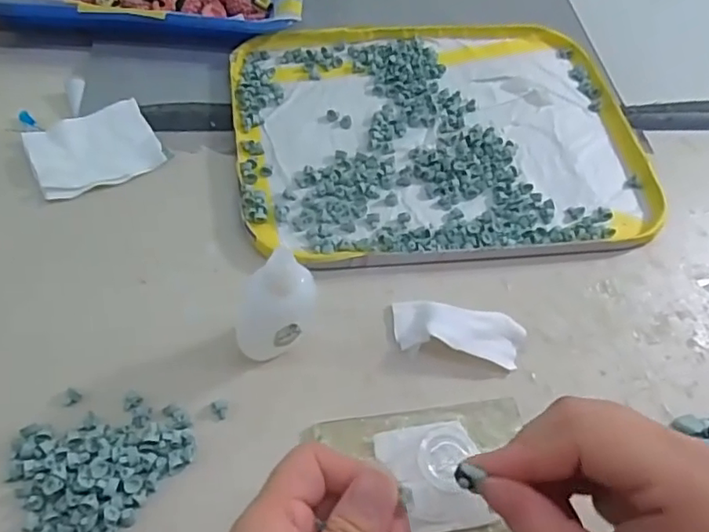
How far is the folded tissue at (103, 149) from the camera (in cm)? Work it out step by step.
Edges: (33, 170), (153, 131)
True size ≈ 8.2 cm
Apparent size = √((153 − 33)² + (170 − 131)²) = 126 px
Focal length ≈ 590 px
Distance from the camera = focal length × true size ÷ apparent size = 590 × 8.2 ÷ 126 = 38.4 cm
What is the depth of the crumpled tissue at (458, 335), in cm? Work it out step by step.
Edges: (391, 309), (526, 336)
True size ≈ 7.5 cm
Apparent size = √((526 − 391)² + (336 − 309)²) = 138 px
Distance from the camera = focal length × true size ÷ apparent size = 590 × 7.5 ÷ 138 = 32.1 cm
